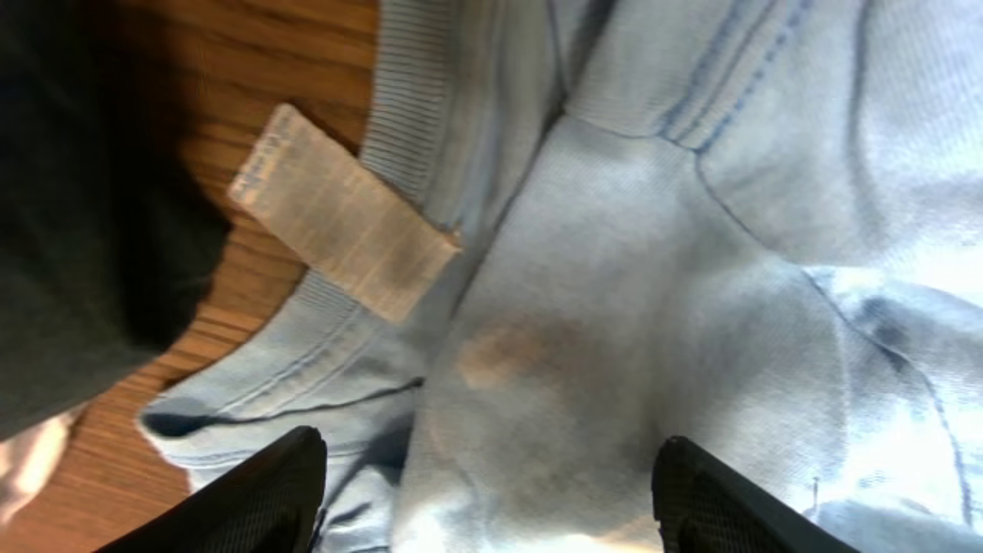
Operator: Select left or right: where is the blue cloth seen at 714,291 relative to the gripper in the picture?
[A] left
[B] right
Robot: B
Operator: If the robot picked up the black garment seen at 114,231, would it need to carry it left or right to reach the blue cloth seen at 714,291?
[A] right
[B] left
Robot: A
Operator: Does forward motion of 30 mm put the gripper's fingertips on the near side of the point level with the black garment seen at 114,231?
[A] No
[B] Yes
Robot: A
